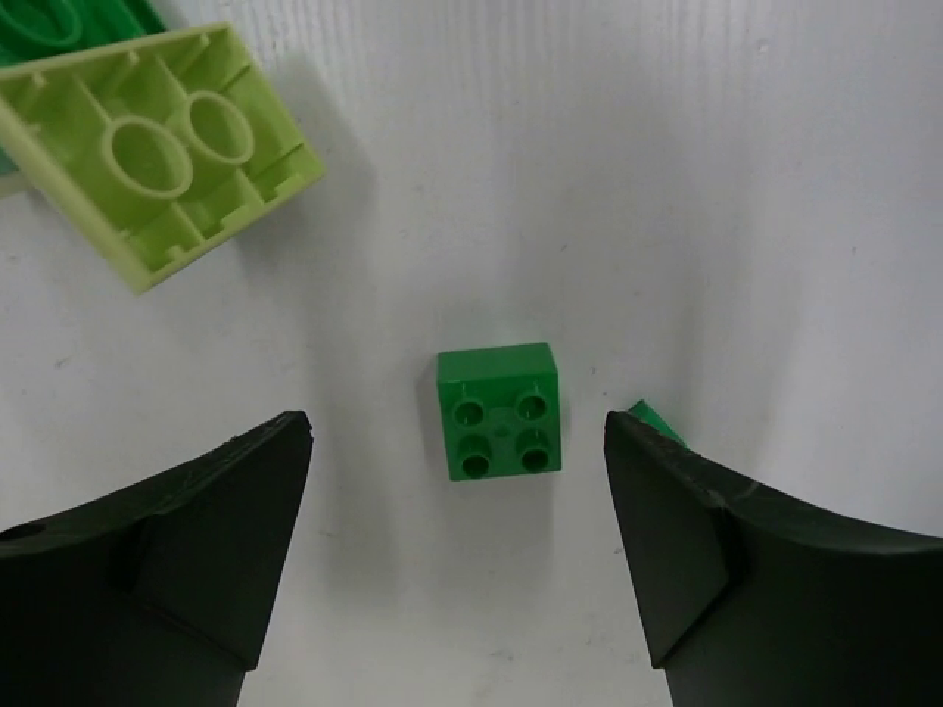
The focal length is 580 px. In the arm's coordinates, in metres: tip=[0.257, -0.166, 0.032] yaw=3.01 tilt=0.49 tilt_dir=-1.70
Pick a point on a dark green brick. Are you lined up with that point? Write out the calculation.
Dark green brick: pixel (498, 394)
Spot straight below the gripper: (453, 424)
Gap right in the image: about 0.012 m
Gap up in the image: about 0.010 m
Image right, in the arm's axes = (cos(yaw), sin(yaw)) = (cos(3.01), sin(3.01)) = (-0.991, 0.131)
Image up, in the arm's axes = (-sin(yaw), cos(yaw)) = (-0.131, -0.991)
Move = gap right * image right + gap up * image up = 0.012 * (-0.991, 0.131) + 0.010 * (-0.131, -0.991) = (-0.013, -0.008) m
Goal = tip + move = (0.257, -0.166) + (-0.013, -0.008) = (0.244, -0.174) m
Distance to move = sqrt((-0.013)^2 + (-0.008)^2) = 0.015 m
Lined up (within 0.02 m)? 0.015 < 0.02, so yes
